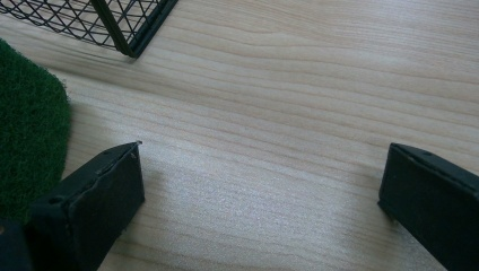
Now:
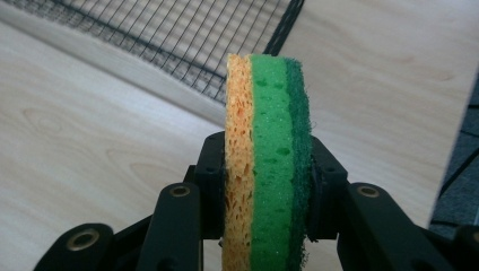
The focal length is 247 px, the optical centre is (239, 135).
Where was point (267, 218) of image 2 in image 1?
moved
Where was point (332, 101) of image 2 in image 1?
[285, 23]
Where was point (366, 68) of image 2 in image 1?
out of view
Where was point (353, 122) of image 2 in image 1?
[327, 47]
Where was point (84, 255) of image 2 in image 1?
on the gripper
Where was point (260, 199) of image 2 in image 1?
moved
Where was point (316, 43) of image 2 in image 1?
out of view
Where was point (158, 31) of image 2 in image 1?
out of view
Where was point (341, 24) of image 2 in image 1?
out of view
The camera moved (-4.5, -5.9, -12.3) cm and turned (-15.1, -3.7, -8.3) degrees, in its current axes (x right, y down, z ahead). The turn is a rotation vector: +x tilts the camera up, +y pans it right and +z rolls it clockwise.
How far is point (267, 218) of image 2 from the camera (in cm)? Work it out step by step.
Match in image 1: it moved, so can't triangulate
Depth by eye ~ 7.2 cm
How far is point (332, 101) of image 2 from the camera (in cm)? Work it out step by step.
Match in image 1: (285, 23)
Lens distortion: small
With the camera's turn undone = (285, 23) rotated by (15.1, 3.7, 8.3) degrees = (336, -60)
Shift in y = -60 - 101 = -161 px
Pixels from centre = -60 - 135 = -195 px
Depth = (focal length * move down - pixels from centre * move ahead) / shift = (247 * (-5.9) - (-195) * (-12.3)) / (-161) = (-1457.3 - 2398.5) / (-161) = -3855.8 / (-161) = 23.9 cm
